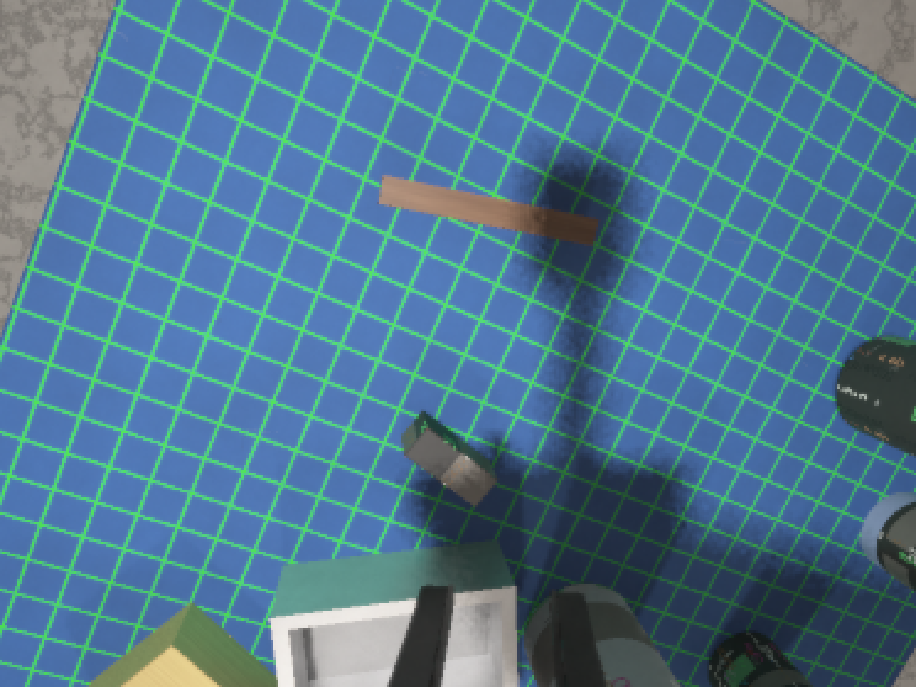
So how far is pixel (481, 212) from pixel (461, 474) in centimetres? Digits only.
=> 14
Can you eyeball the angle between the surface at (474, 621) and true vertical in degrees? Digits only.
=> 90
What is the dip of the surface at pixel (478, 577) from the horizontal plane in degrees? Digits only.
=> 89
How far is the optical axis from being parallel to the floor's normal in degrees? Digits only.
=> 13
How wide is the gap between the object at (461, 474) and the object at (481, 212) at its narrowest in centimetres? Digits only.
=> 11
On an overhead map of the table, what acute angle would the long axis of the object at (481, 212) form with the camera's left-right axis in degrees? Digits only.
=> 10
